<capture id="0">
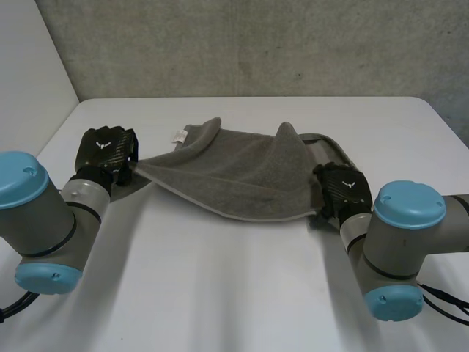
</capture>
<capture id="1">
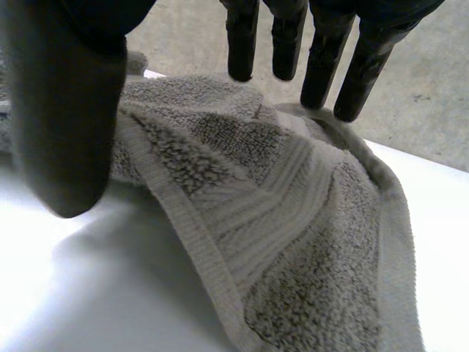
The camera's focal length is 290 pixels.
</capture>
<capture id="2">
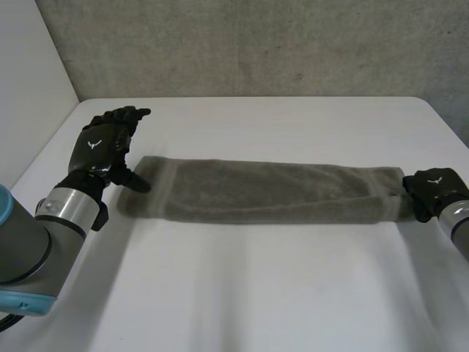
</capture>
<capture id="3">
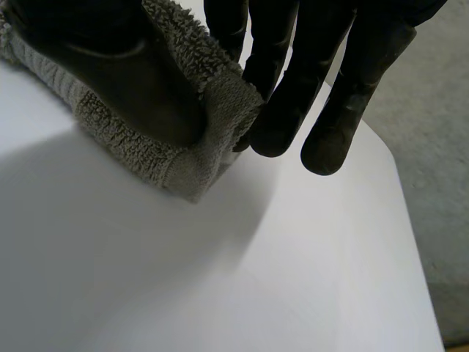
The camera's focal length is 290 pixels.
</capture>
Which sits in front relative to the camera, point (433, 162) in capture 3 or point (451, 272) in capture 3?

point (433, 162) in capture 3

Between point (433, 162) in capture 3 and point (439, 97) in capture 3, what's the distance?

5.3in

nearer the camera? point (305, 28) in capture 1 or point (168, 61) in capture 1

point (305, 28) in capture 1

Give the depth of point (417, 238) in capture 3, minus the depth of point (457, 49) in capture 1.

6.6in

